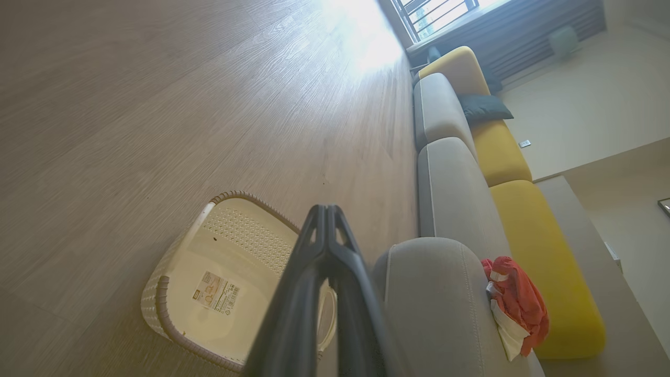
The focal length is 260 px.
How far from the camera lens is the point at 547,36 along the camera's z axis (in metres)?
3.019

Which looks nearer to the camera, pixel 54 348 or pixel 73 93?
pixel 54 348

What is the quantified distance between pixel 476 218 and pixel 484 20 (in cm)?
308.8

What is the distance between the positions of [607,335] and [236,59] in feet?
7.445

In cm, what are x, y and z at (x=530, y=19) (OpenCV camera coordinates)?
(240.1, -193.1, 296.2)

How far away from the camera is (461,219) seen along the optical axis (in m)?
1.236

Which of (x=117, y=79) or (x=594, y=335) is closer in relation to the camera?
(x=117, y=79)

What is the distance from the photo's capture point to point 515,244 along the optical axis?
5.079 ft

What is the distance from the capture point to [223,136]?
0.627 m

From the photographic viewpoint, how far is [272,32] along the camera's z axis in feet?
3.176

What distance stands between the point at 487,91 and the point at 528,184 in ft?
4.174

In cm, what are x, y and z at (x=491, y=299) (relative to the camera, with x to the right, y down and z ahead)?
(39.7, 30.0, 62.0)

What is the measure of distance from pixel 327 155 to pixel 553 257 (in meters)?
1.459

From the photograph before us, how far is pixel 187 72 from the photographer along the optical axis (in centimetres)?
60.7

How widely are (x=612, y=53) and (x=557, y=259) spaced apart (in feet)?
9.435

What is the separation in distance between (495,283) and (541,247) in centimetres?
118.9

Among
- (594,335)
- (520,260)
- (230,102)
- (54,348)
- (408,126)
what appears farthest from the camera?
(408,126)

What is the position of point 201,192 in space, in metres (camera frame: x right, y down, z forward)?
(-0.273, 0.027, 0.532)

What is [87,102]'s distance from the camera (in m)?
0.427

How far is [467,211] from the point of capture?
1246 mm

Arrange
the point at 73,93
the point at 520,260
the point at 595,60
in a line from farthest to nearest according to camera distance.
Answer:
the point at 595,60, the point at 520,260, the point at 73,93

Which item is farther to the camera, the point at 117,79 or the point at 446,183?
the point at 446,183

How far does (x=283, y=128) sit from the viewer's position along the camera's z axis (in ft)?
2.676
